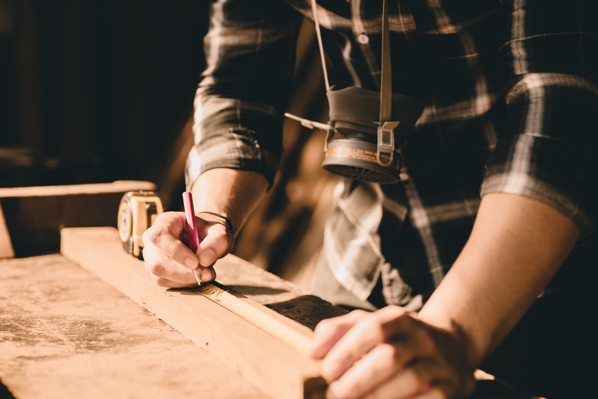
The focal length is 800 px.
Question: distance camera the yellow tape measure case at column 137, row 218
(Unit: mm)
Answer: 915mm

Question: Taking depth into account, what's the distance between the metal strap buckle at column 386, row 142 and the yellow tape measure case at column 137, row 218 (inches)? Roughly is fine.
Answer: 12in

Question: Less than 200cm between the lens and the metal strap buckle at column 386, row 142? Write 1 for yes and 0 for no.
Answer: 1

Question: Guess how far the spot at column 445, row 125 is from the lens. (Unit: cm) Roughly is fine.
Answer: 89cm

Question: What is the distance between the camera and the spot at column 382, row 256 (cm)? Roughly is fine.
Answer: 97cm

